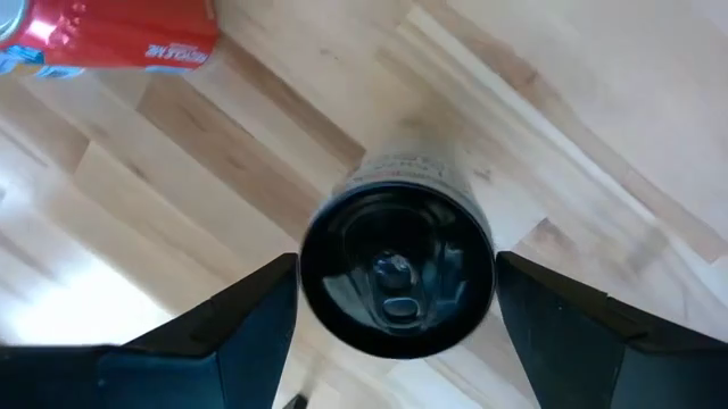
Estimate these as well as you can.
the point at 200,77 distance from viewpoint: 25.3 cm
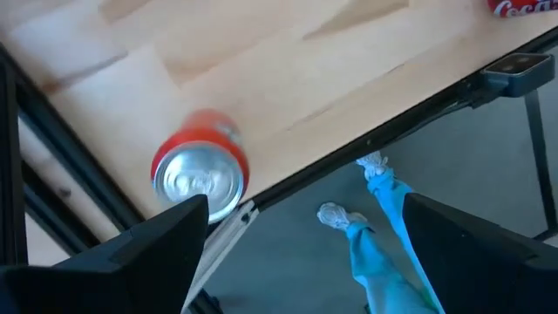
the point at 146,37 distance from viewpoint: 25.5 cm
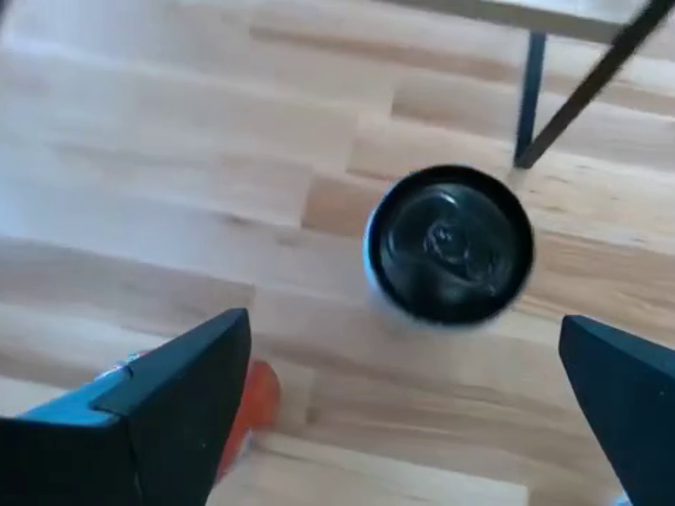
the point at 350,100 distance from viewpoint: 32.9 cm
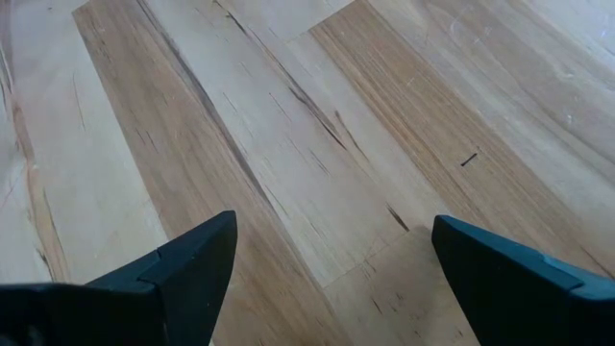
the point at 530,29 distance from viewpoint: 13.1 cm
